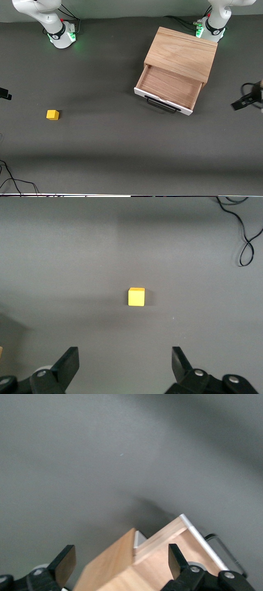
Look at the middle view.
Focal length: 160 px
how wide would u say the block at [136, 297] is
[1] 3.8 inches
[2] 2.0 inches
=> 2
